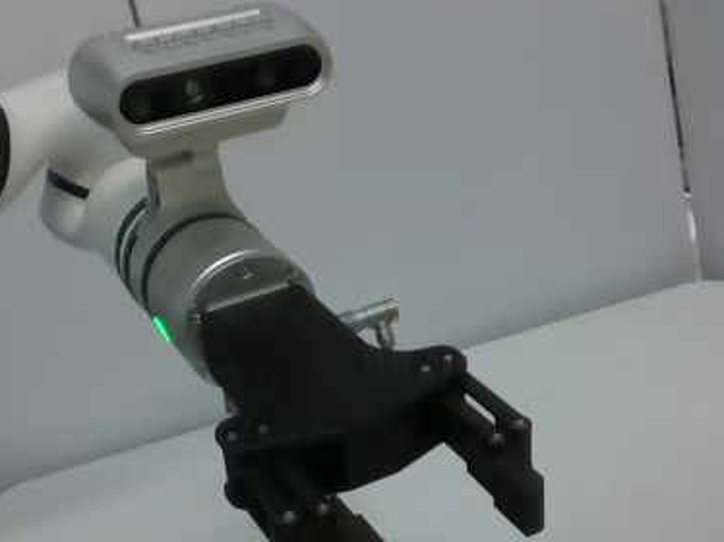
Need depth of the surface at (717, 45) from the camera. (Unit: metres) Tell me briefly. Roughly 0.878 m.
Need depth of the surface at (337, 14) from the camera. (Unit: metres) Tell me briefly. Roughly 0.860 m.
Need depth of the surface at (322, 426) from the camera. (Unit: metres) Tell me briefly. Roughly 0.413 m.
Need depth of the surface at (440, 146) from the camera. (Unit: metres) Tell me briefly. Roughly 0.906 m.
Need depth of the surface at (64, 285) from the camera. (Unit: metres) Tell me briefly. Roughly 0.850 m.
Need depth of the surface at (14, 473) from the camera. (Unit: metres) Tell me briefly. Roughly 0.871 m.
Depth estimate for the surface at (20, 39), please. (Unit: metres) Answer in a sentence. It's 0.801 m away.
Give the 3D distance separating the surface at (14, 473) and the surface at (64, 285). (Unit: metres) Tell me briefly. Somewhere around 0.149 m.
